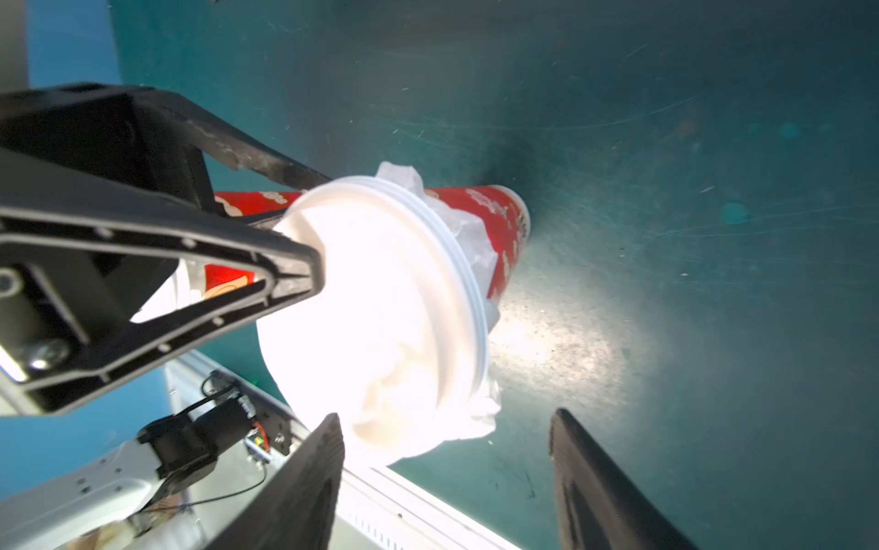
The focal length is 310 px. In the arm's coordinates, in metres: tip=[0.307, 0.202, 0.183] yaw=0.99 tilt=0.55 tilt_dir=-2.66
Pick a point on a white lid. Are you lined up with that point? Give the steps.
White lid: at (377, 352)
Going straight down, the gripper lands at: (449, 422)
Gap right in the picture ≈ -0.028 m
Gap up in the picture ≈ 0.017 m
Picture right, in the arm's axes = (cos(yaw), sin(yaw)) = (cos(0.99), sin(0.99)) = (0.549, 0.836)
Picture up, in the arm's axes = (-sin(yaw), cos(yaw)) = (-0.836, 0.549)
Move = gap right * picture right + gap up * picture up = -0.028 * (0.549, 0.836) + 0.017 * (-0.836, 0.549) = (-0.030, -0.014) m
Target = tip + move = (0.307, 0.202) + (-0.030, -0.014) = (0.277, 0.188) m
Length of the move = sqrt((-0.030)^2 + (-0.014)^2) = 0.033 m
Lined up (within 0.02 m)? 0.033 >= 0.02, so no
